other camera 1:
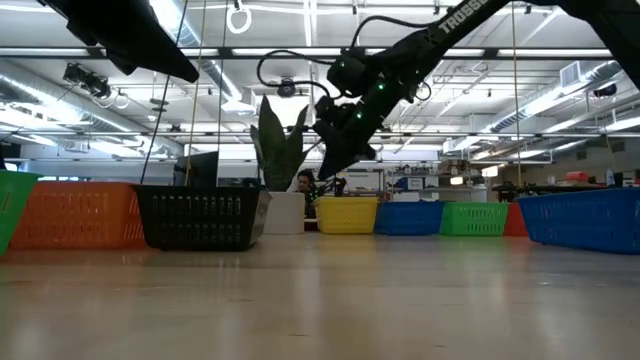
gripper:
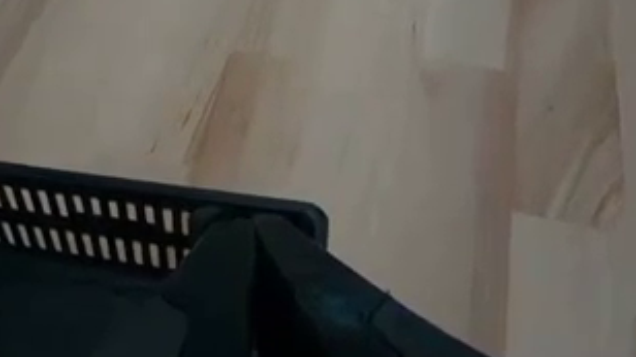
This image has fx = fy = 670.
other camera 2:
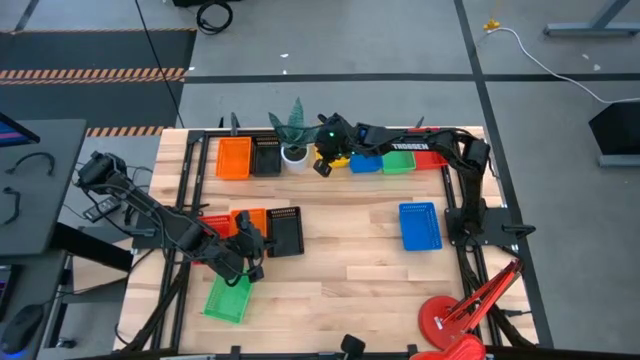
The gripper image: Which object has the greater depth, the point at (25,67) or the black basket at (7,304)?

the point at (25,67)

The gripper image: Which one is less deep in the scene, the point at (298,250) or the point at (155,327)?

the point at (155,327)

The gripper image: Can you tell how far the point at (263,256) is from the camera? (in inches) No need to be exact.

about 4 inches

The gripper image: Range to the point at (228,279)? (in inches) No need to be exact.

about 3 inches

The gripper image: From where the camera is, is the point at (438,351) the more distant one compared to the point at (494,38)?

no

